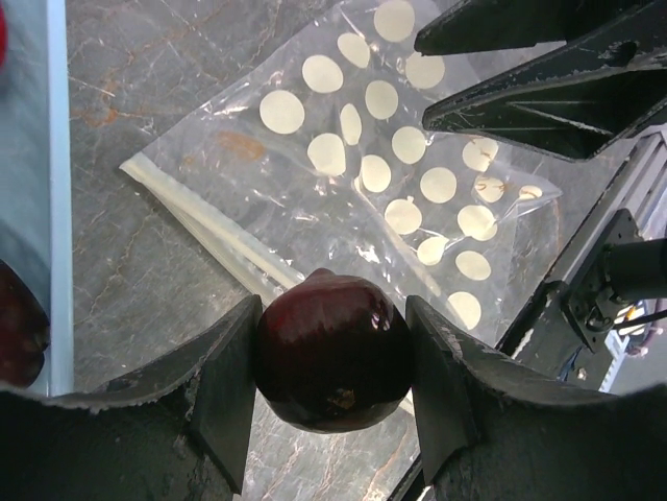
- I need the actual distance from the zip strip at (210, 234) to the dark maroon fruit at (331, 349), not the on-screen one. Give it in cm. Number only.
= 14.8
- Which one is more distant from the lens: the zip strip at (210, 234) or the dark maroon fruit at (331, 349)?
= zip strip
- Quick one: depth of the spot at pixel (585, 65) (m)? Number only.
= 0.144
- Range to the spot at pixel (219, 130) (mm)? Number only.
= 253
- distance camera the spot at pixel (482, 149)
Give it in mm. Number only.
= 354
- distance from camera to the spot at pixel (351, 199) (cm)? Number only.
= 29.2
